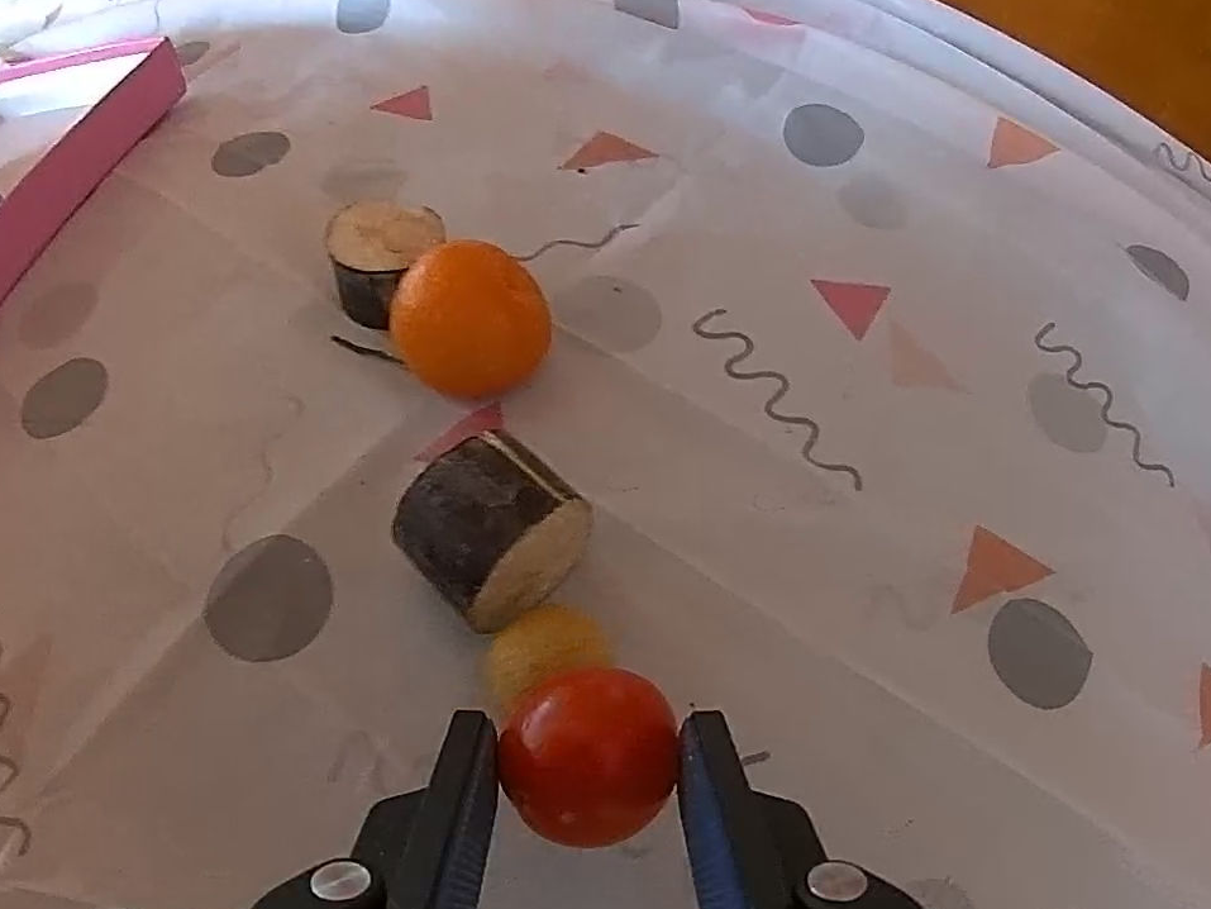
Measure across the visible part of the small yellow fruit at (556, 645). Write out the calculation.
Actual span ≈ 2.4 cm
Endpoints: (487, 684), (597, 624)
Apparent span = √((597 − 487)² + (684 − 624)²) = 125 px
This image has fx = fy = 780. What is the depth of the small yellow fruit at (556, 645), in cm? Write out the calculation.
Distance = focal length × actual span ÷ apparent span = 780 × 2.4 ÷ 125 = 15.0 cm
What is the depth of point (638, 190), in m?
0.24
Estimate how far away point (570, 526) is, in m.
0.15
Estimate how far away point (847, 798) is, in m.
0.15
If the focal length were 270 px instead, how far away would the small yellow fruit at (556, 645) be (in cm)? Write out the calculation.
Distance = focal length × actual span ÷ apparent span = 270 × 2.4 ÷ 125 = 5.2 cm
